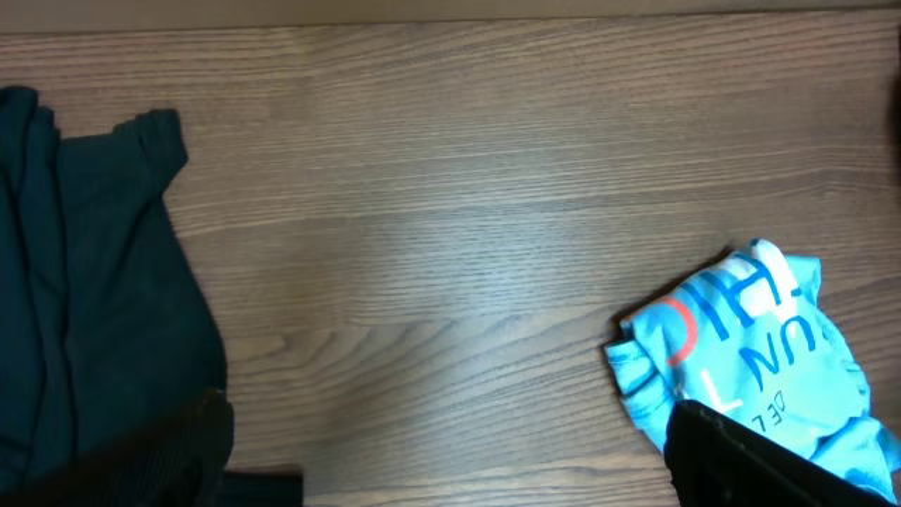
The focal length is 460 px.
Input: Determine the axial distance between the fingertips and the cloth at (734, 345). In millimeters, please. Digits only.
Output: 203
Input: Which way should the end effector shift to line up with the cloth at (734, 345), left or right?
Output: right
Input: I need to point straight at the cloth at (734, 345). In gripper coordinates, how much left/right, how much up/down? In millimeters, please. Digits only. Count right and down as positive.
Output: (210, 137)
